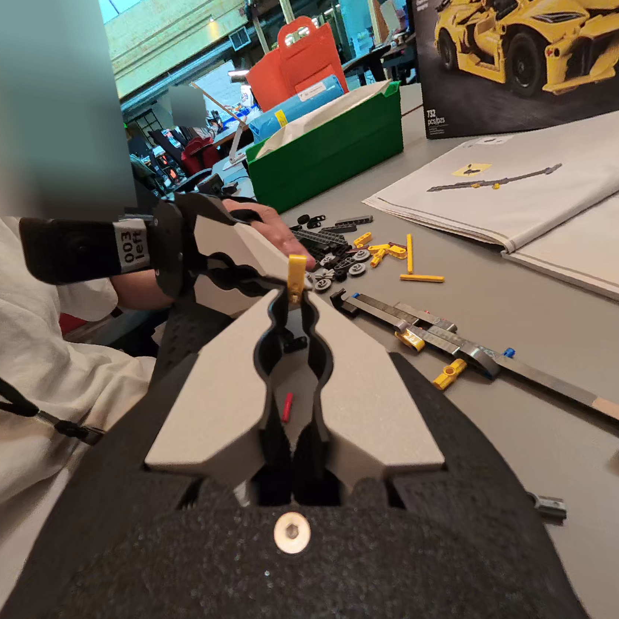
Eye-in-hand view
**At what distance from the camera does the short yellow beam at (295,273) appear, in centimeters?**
roughly 14.0 centimeters

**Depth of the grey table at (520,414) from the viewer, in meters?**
roughly 0.163 meters

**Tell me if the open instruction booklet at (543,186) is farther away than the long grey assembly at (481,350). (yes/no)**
yes

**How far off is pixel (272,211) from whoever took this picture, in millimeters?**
roughly 237 millimeters

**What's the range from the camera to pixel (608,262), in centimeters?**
roughly 21.2 centimeters

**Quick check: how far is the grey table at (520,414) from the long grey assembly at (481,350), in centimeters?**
roughly 3.9 centimeters

